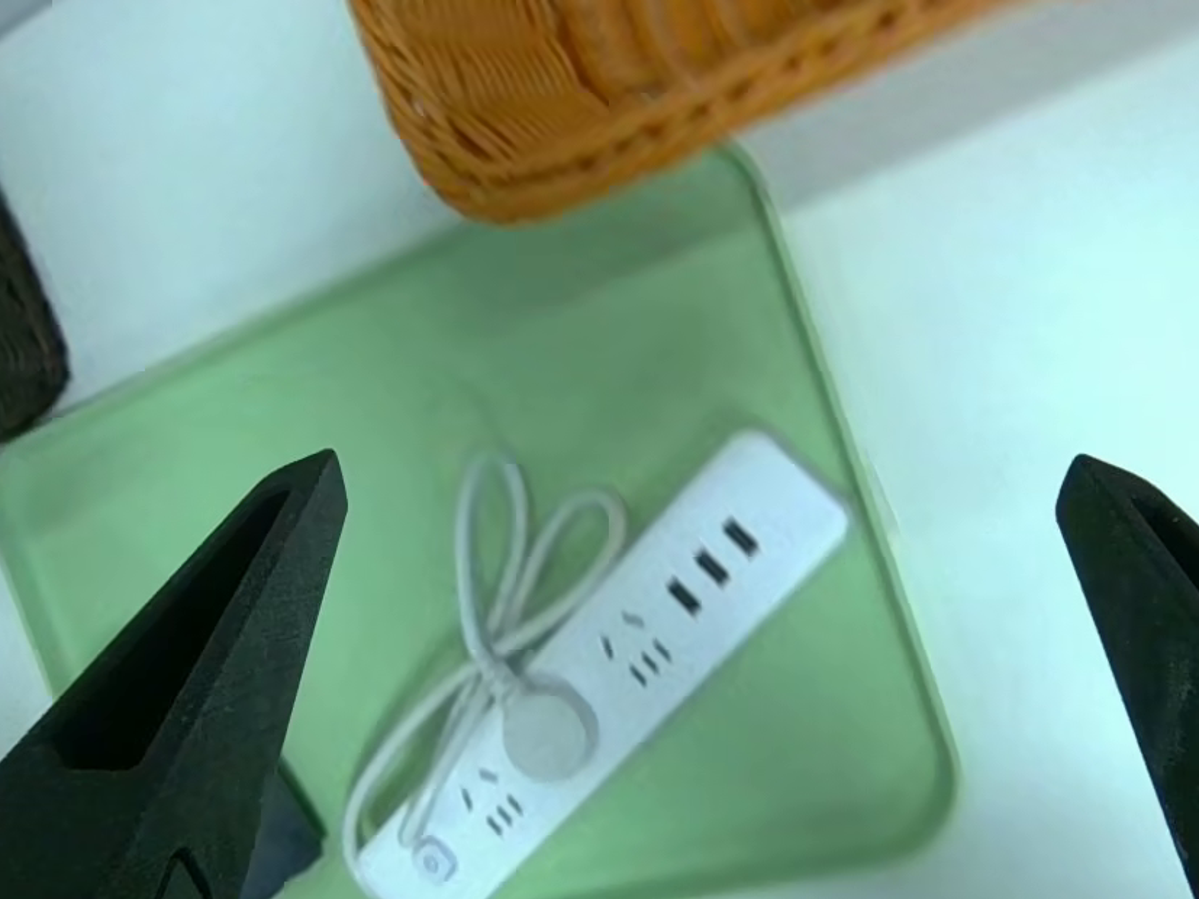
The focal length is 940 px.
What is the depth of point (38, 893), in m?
0.062
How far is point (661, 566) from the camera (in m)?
0.317
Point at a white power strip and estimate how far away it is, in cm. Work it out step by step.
Location: (747, 531)
Edges: (548, 641), (646, 738)
Size in the image = sqrt((646 - 548)^2 + (738 - 641)^2) = 138 px
Actual size: about 4.8 cm
Distance = focal length * actual size / size in the image = 940 * 4.8 / 138 = 32.7 cm
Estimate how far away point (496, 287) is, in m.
0.356
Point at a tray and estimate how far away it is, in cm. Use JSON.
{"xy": [580, 342], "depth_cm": 34.9}
